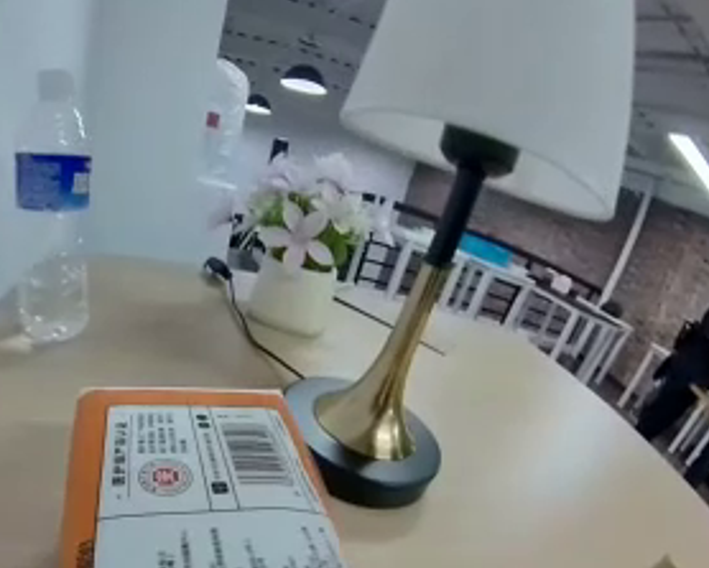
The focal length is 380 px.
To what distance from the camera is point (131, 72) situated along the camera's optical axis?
0.668 m

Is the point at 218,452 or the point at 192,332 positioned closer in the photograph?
the point at 218,452

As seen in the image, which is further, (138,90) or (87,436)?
(138,90)

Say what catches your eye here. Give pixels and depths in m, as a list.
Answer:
- tissue pack [200, 525]: 0.084 m

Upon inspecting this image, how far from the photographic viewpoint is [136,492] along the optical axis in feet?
0.278

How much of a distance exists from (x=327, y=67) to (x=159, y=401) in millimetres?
5704

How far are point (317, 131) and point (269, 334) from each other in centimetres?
543.2

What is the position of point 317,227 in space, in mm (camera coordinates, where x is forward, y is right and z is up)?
(395, -34, 55)

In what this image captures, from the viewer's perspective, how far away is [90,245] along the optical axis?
66.4 centimetres

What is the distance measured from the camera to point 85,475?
0.083m

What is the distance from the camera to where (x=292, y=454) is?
11.9 centimetres

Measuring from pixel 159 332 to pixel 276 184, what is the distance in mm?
189

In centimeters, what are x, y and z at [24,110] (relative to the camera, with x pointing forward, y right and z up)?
(31.0, -30.9, 21.1)

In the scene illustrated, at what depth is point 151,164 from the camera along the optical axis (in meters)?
0.726

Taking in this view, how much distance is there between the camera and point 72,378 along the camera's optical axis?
0.220m

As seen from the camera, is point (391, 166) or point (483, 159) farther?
point (391, 166)

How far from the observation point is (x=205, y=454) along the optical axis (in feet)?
0.345
